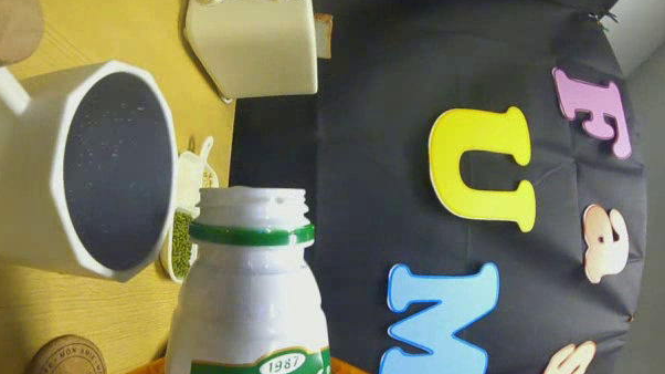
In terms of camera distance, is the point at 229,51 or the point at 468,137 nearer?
the point at 229,51

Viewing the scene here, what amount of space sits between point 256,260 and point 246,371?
0.114ft

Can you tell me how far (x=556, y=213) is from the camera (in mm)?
735

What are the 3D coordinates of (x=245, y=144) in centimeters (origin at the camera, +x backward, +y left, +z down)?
(-71.1, 17.1, -10.0)

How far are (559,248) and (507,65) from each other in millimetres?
496

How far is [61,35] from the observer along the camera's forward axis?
0.563 feet

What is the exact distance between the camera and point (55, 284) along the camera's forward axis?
0.172 m

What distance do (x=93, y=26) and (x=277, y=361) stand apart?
282mm

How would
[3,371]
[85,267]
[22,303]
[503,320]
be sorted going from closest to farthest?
[85,267], [3,371], [22,303], [503,320]

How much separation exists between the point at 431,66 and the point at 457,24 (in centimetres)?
17.7

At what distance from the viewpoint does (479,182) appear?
0.731 meters

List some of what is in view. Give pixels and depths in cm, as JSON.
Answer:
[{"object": "small white bottle", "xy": [249, 340], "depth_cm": 8.5}, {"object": "cream-white toaster-like box", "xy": [254, 35], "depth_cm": 36.6}, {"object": "white cup", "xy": [44, 174], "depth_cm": 7.1}]

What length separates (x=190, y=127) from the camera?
1.347ft

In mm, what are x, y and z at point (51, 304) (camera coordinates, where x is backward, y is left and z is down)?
(-164, 172, 83)

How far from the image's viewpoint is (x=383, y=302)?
0.688m

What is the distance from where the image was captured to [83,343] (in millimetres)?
178

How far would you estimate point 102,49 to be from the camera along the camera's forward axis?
0.726ft

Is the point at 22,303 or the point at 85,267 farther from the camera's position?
the point at 22,303
